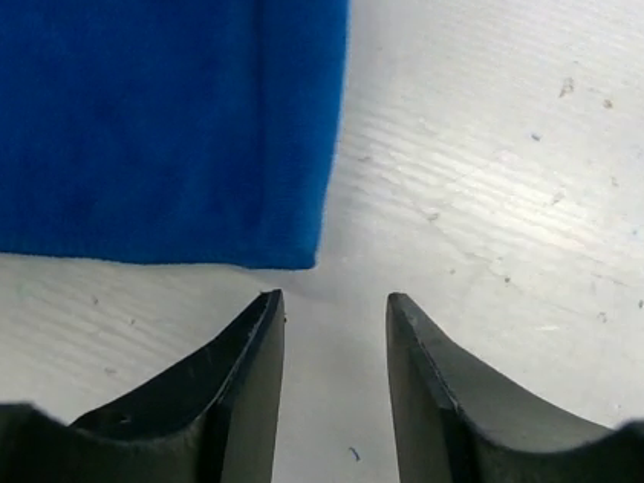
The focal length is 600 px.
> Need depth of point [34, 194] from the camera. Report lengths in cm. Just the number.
18.9
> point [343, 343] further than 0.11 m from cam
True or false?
True
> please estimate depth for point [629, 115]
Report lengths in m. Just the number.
0.198
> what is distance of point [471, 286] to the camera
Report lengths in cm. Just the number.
19.9
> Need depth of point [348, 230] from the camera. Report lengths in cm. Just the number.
20.0
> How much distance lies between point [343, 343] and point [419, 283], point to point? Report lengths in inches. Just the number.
1.3
